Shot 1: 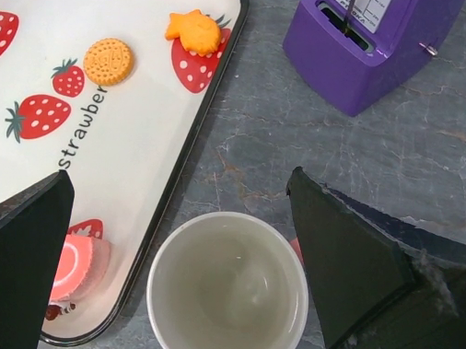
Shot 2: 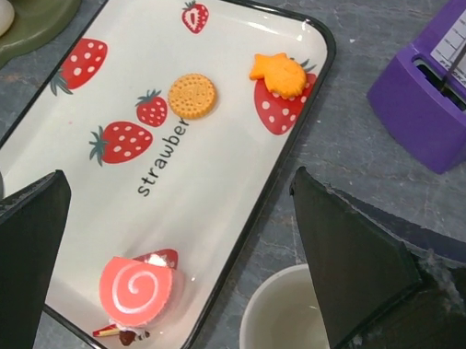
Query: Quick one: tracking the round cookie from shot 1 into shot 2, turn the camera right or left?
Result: right
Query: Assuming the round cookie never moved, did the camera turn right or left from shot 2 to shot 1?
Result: right
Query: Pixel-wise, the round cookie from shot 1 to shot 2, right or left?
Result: right
